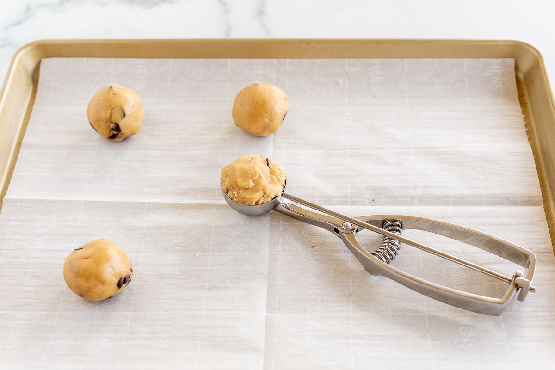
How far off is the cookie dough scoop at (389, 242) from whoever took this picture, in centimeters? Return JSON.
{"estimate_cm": 52.5}
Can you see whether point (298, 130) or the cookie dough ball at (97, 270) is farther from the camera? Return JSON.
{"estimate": "point (298, 130)"}
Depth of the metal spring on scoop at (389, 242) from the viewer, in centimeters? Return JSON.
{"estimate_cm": 52.6}
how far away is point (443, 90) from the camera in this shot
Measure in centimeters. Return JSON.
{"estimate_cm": 60.7}
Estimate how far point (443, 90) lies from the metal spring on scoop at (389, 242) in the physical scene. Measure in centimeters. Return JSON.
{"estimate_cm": 14.6}
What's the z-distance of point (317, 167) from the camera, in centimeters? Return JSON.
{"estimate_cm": 57.9}
